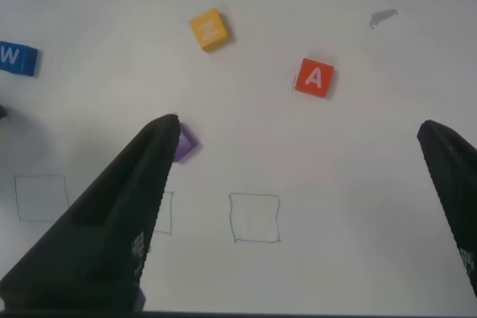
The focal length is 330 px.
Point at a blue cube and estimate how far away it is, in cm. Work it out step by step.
Location: (16, 58)
Endpoints: (14, 73), (19, 44)
Size in pixels = sqrt((19 - 14)^2 + (73 - 44)^2) = 29 px
Physical size ≈ 3.0 cm
Distance = focal length * physical size / size in pixels = 330 * 3.0 / 29 = 34.1 cm
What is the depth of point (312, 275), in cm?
32.3
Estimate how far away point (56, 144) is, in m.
0.341
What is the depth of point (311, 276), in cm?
32.3
